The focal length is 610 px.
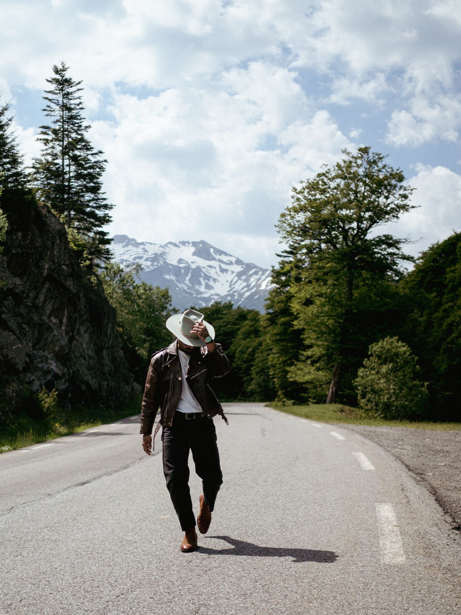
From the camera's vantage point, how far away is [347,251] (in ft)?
107

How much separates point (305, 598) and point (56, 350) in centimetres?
2295

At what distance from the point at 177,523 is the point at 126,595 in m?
1.99

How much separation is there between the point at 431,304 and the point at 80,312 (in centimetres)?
1908

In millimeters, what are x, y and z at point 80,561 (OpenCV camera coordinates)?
(-1087, 1840, 4410)

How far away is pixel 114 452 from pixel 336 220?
79.1ft

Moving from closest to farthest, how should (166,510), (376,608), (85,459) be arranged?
(376,608)
(166,510)
(85,459)

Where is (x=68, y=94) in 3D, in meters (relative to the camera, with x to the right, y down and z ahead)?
(-11.74, -15.44, 44.25)

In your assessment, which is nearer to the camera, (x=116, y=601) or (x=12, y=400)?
(x=116, y=601)

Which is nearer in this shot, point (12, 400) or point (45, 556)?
point (45, 556)

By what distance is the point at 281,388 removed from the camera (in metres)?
54.0

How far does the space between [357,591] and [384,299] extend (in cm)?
3187

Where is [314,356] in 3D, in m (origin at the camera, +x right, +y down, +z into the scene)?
(5.17, 2.97, 37.34)

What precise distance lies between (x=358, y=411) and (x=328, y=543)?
2380 centimetres

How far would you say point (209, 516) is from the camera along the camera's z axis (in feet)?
16.9

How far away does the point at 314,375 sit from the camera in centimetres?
3581

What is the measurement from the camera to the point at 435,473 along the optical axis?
28.0 ft

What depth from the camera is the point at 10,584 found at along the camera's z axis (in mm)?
3918

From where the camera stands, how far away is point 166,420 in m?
4.98

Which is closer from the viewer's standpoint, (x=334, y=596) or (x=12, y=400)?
(x=334, y=596)

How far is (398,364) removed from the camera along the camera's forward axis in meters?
25.5

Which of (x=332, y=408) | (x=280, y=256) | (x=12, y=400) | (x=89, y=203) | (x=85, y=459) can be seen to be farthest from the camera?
(x=280, y=256)

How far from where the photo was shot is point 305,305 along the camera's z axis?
4653 cm
